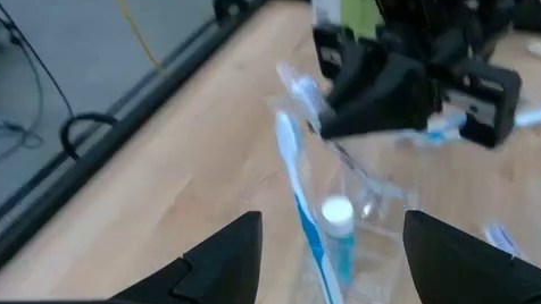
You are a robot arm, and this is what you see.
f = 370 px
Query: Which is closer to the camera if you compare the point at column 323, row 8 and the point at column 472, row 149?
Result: The point at column 472, row 149.
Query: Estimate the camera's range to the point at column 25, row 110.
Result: 2.046 meters.
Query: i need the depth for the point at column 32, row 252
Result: 0.390 meters.
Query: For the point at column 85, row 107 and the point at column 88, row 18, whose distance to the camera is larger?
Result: The point at column 88, row 18.
